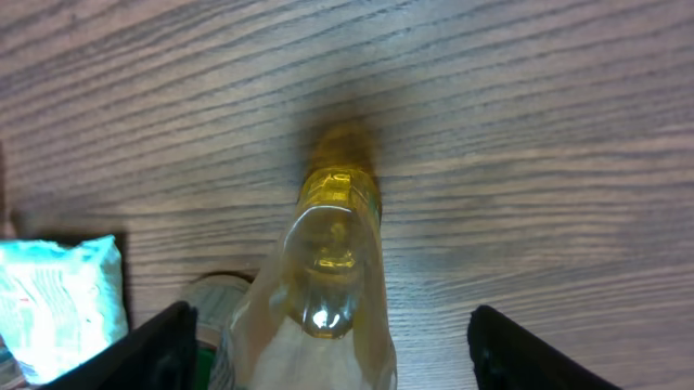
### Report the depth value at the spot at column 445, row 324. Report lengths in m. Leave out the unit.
0.217

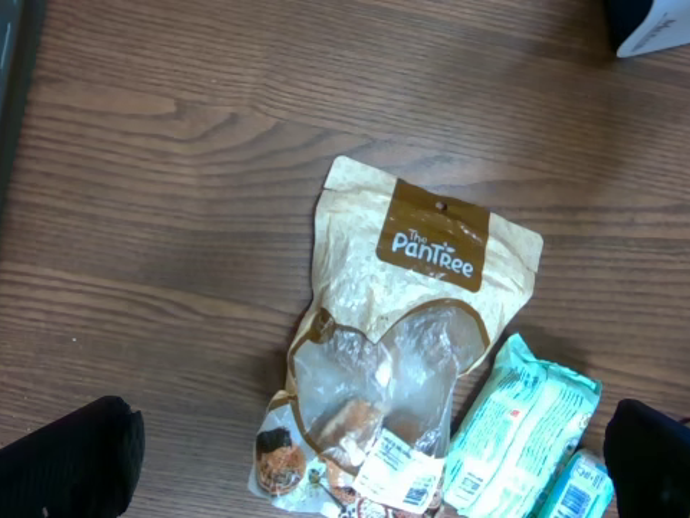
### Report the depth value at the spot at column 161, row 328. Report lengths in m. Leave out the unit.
0.309

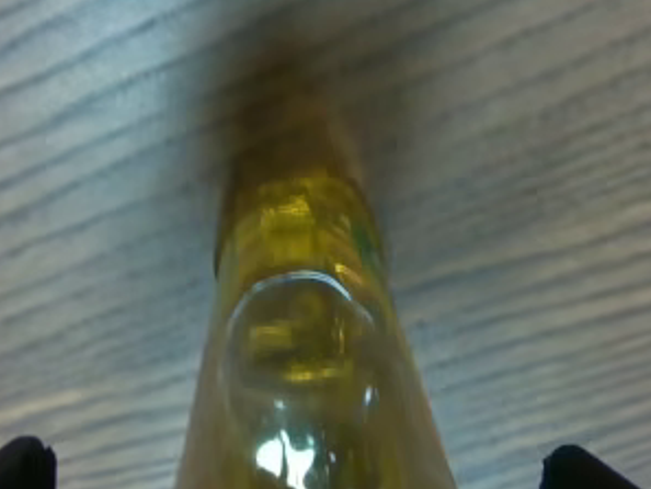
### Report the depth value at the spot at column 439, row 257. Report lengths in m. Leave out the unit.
0.205

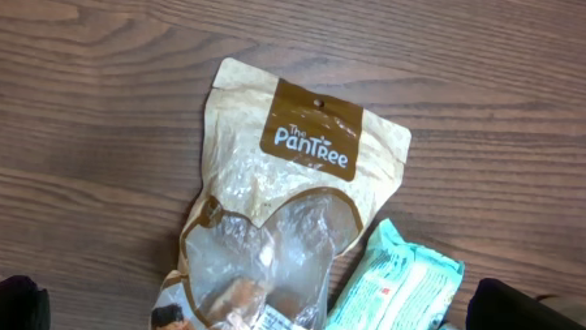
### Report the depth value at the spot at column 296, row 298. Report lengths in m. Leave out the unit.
0.293

